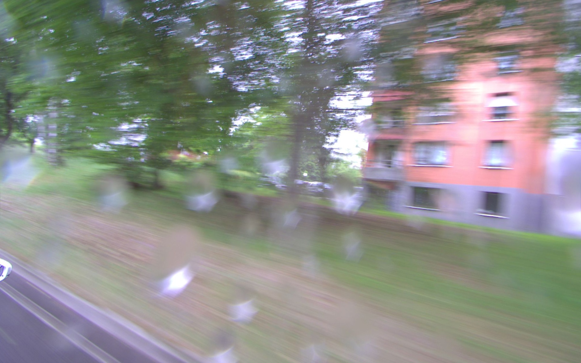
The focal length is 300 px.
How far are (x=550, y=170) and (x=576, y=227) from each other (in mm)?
3305

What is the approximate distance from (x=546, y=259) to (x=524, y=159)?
14.5 m

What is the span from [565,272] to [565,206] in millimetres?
16955

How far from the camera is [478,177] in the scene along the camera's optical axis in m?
17.4

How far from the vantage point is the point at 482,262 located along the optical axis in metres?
4.61

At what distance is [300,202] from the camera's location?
3.80 m

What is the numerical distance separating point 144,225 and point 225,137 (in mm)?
2305

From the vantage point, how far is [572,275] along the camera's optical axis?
4.12m

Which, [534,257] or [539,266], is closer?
[539,266]

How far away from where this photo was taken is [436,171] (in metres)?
18.8

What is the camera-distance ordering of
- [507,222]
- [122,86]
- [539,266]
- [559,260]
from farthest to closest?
[507,222] > [122,86] > [559,260] > [539,266]

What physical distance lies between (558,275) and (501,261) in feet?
2.18

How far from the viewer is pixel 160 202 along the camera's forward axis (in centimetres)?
814

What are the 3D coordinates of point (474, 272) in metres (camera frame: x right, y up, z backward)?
(2.63, -1.14, -4.31)

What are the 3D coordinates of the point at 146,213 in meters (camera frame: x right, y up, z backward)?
(-3.30, -0.51, -6.76)

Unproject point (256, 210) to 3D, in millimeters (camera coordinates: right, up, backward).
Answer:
(-917, -513, -7821)

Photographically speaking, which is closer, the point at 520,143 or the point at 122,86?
the point at 122,86

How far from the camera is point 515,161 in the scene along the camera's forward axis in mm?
16464

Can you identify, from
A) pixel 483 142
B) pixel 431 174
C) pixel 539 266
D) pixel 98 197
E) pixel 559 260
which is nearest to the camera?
pixel 539 266

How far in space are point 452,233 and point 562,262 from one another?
207 centimetres

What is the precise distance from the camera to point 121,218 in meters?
6.06

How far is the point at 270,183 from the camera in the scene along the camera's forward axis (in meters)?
25.8

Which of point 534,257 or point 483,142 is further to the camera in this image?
point 483,142
